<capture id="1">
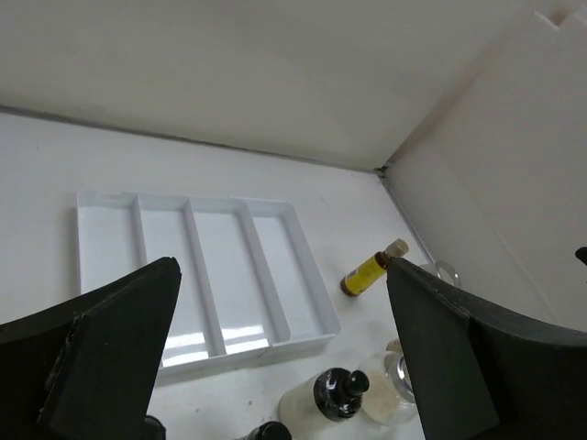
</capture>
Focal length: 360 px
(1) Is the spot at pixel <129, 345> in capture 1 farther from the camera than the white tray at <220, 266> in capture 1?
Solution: No
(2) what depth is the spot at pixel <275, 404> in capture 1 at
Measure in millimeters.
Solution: About 486mm
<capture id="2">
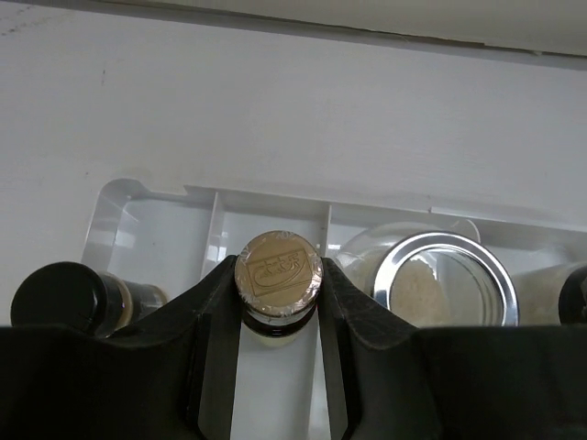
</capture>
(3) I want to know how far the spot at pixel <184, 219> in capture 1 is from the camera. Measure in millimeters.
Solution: About 589mm
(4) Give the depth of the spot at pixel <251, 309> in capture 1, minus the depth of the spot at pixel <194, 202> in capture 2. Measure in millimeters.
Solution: 275mm
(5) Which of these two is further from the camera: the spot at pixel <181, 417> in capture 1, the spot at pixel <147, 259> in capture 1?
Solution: The spot at pixel <147, 259> in capture 1
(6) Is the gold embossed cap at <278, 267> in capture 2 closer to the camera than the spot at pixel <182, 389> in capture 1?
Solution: Yes
